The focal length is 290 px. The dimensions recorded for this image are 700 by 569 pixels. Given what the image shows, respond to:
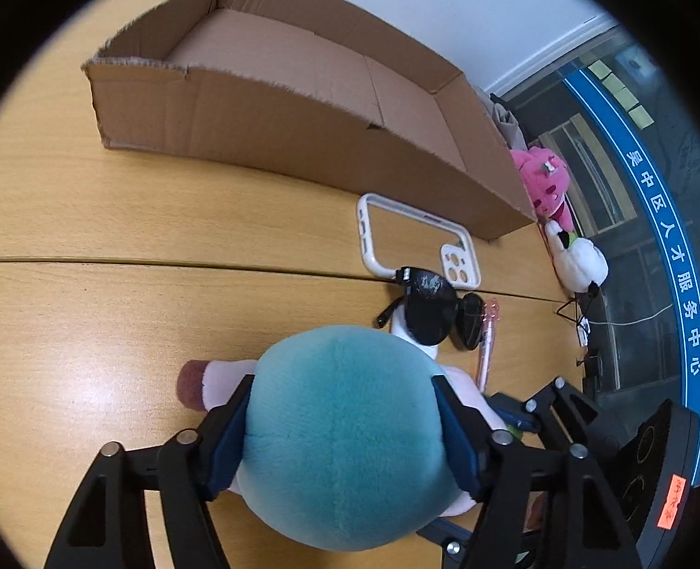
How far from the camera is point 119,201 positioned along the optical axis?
130mm

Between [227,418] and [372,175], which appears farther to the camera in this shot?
[372,175]

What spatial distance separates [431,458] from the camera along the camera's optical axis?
7.8 cm

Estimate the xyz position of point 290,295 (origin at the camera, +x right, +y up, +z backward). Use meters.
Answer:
(-0.037, -0.007, -0.176)

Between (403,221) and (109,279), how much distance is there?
0.237m

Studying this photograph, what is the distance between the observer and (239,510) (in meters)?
0.115

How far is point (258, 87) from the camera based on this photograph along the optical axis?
11.5cm

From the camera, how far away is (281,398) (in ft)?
0.289

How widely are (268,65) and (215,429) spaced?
31.5cm

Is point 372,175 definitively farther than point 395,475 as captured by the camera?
Yes

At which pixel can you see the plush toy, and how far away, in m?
(342, 437), 0.078 m

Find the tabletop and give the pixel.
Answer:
(86, 306)

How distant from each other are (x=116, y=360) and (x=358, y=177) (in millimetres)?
204

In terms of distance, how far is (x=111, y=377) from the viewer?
0.339ft

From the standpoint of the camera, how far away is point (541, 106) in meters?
0.720

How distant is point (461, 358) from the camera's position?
249mm

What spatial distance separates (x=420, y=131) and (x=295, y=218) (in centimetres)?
25.8

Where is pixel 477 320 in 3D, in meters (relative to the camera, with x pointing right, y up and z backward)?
(0.118, -0.032, -0.245)

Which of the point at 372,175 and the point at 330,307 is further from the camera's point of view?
the point at 372,175
